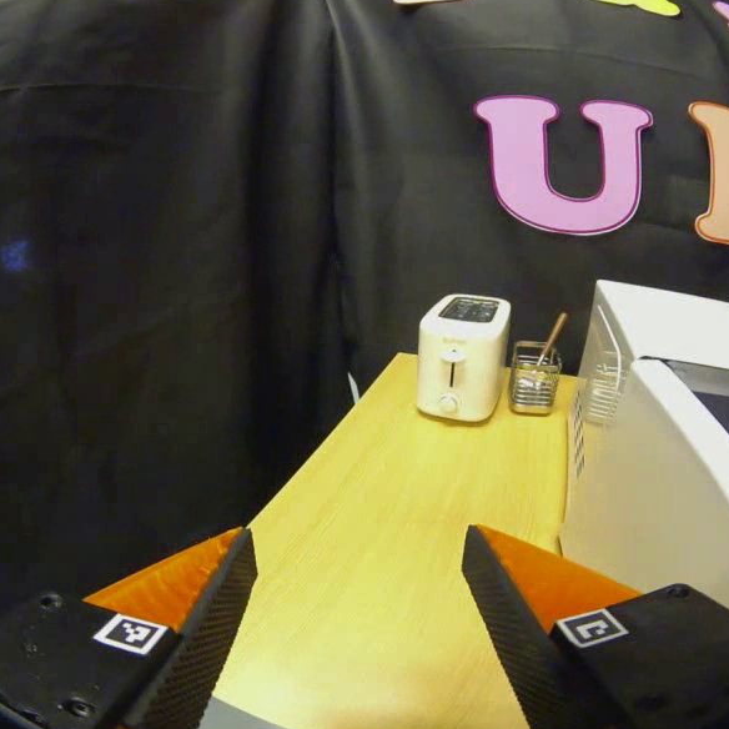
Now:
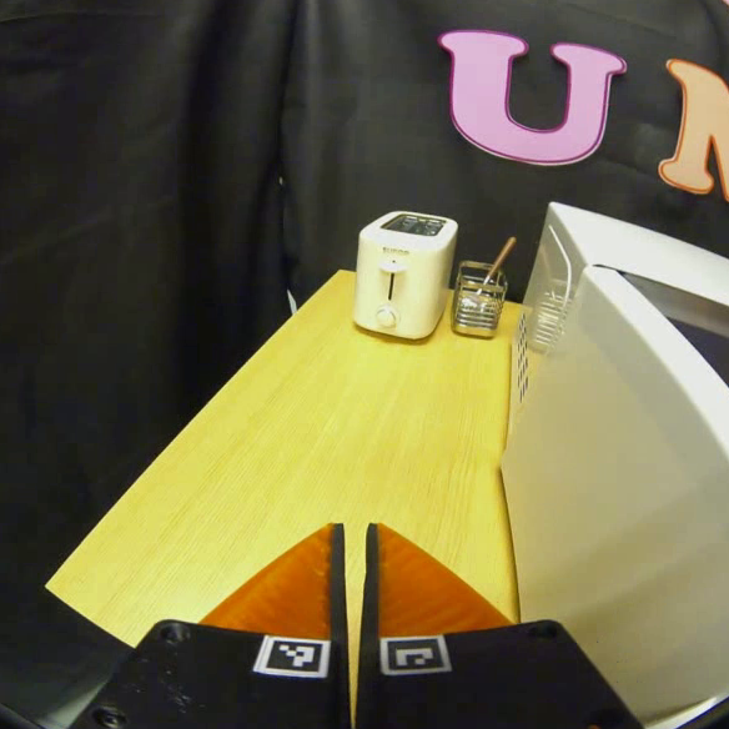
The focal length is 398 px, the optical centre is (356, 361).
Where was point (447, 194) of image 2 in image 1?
[497, 271]
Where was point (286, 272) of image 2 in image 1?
[347, 356]
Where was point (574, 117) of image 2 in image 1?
[611, 182]
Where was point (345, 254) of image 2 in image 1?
[403, 337]
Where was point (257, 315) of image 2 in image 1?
[321, 398]
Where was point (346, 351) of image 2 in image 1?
[411, 435]
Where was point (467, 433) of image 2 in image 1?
[527, 511]
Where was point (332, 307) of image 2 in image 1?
[395, 392]
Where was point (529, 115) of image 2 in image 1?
[568, 183]
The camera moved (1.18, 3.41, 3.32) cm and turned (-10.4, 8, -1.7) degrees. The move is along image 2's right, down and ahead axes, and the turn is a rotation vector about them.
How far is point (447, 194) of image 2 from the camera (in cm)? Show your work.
Match in image 1: (497, 271)
Lens distortion: too large to triangulate
Depth by eye ≈ 67.9 cm
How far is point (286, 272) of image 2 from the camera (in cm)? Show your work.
Match in image 1: (347, 356)
Lens distortion: too large to triangulate
Depth by eye ≈ 83.8 cm
